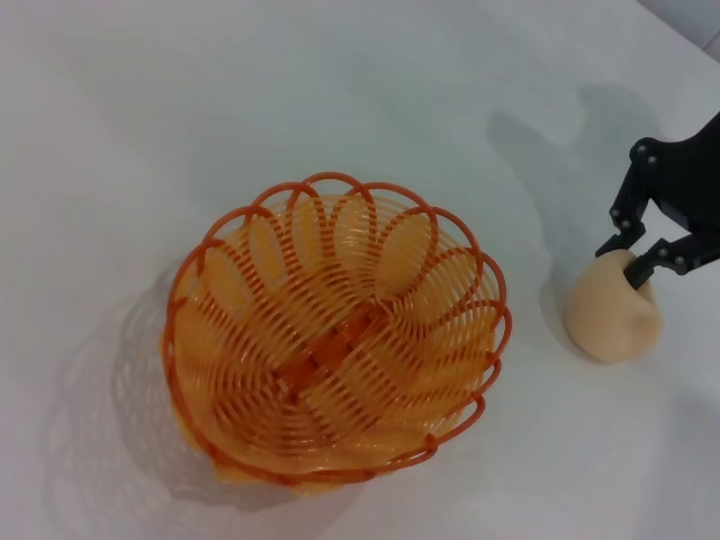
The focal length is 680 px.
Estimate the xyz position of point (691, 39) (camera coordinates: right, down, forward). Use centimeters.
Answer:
(36.6, -25.3, 74.7)

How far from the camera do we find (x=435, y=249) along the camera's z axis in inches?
13.89

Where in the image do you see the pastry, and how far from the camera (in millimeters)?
[612, 321], 368 millimeters

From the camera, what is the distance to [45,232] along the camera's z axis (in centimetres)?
29.3

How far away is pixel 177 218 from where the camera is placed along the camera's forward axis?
326 mm

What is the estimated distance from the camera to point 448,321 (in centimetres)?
33.7

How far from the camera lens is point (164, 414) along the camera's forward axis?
0.269m

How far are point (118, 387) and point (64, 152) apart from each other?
122 millimetres

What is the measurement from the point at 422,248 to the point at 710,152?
142 millimetres

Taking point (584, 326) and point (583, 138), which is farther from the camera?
point (583, 138)

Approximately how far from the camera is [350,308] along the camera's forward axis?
0.326 metres

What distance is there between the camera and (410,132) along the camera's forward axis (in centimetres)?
44.1

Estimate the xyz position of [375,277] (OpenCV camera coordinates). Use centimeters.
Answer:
(1.1, 0.2, 34.1)

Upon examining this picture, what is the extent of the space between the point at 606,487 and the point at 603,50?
44.3cm

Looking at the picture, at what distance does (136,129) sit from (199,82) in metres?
0.057

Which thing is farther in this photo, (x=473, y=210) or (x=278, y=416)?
(x=473, y=210)

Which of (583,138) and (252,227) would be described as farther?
(583,138)

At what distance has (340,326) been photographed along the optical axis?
317 mm
